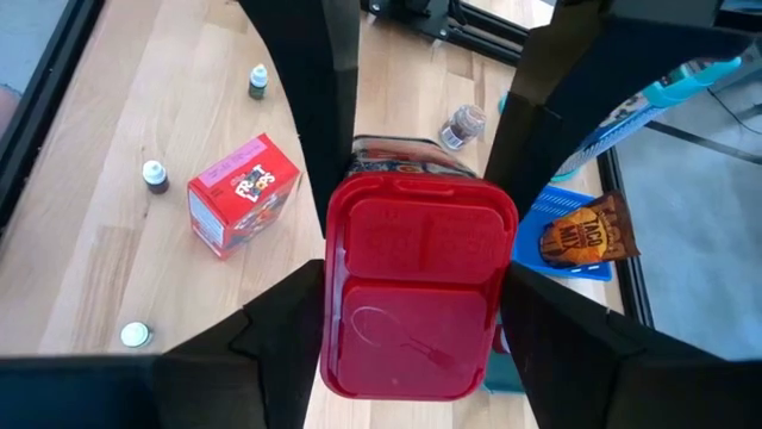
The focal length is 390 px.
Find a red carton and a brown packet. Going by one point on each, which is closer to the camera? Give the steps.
Red carton: pixel (239, 191), depth ≈ 27.9 cm
Brown packet: pixel (588, 237), depth ≈ 46.7 cm
Compare the depths: 27.9 < 46.7
Answer: red carton
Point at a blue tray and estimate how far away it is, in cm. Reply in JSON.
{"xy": [560, 201], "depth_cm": 52.1}
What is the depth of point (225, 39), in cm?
45.5
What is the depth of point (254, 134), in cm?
42.9
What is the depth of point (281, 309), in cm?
7.4
